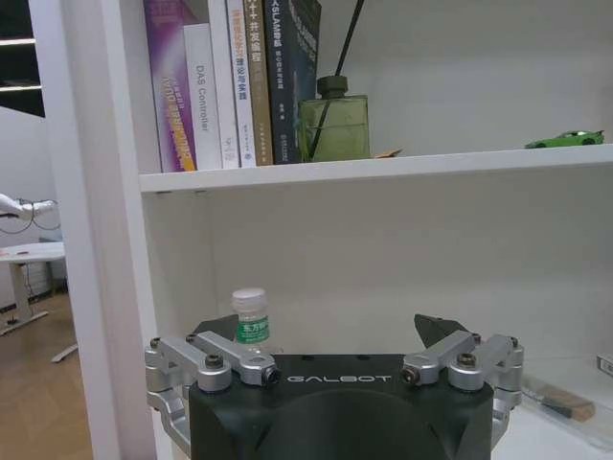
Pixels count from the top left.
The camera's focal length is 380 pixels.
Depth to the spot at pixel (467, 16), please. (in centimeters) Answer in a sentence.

The z-distance from the camera to the spot at pixel (467, 16) is 58.6 cm.

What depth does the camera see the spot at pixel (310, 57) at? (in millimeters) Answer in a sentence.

Looking through the camera, the spot at pixel (310, 57) is about 563 mm away.

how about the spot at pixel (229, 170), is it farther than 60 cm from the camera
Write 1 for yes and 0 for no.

0

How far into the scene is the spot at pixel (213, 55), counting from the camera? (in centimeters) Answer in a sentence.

In camera coordinates, the spot at pixel (213, 55) has a depth of 42.6 cm.

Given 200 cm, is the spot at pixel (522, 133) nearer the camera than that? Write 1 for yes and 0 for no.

1

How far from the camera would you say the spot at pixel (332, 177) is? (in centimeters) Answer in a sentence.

Looking through the camera, the spot at pixel (332, 177) is about 39.2 cm away.

